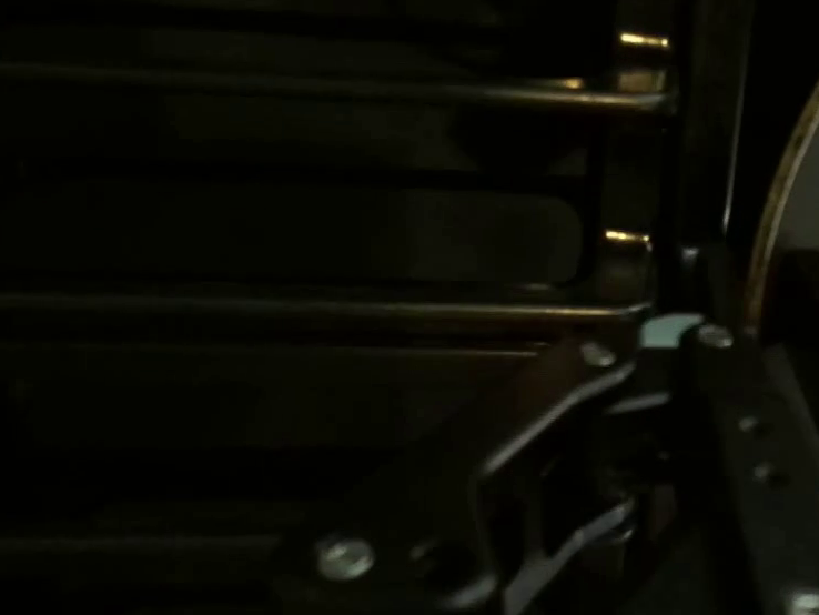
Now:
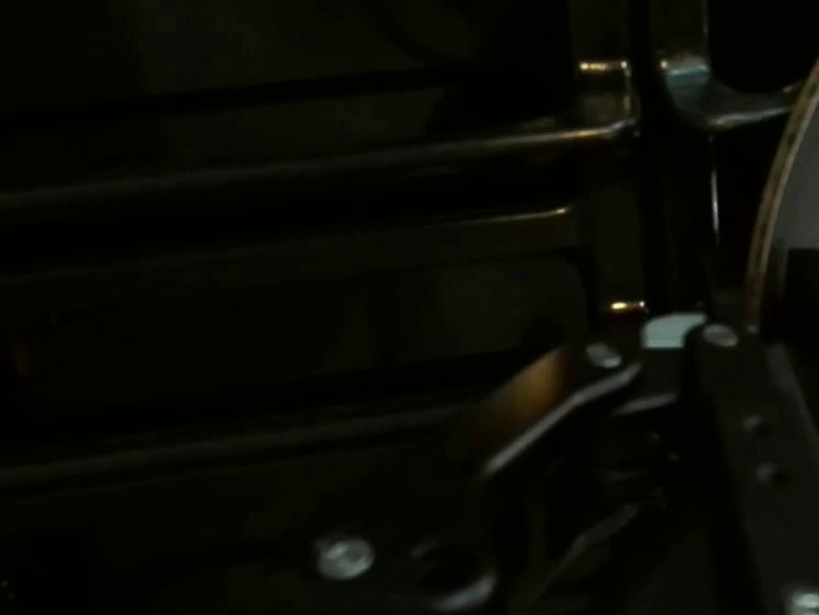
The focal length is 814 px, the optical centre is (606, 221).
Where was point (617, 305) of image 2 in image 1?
hidden
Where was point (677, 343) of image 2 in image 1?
on the gripper
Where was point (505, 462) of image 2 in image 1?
on the gripper
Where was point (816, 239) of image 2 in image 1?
moved
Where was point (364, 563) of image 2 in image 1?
on the gripper
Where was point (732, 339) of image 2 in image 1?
on the gripper
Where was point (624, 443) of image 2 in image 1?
on the gripper
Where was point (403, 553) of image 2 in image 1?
on the gripper
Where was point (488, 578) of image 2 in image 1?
on the gripper
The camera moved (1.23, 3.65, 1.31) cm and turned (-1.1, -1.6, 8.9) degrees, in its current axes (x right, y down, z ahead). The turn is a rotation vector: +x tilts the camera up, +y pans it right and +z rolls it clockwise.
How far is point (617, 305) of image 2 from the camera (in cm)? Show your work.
Same point in image 1: hidden, so can't triangulate
Depth: about 22.1 cm
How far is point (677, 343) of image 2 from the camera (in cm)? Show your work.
Same point in image 1: it moves with the camera, so can't triangulate
Depth: about 13.6 cm
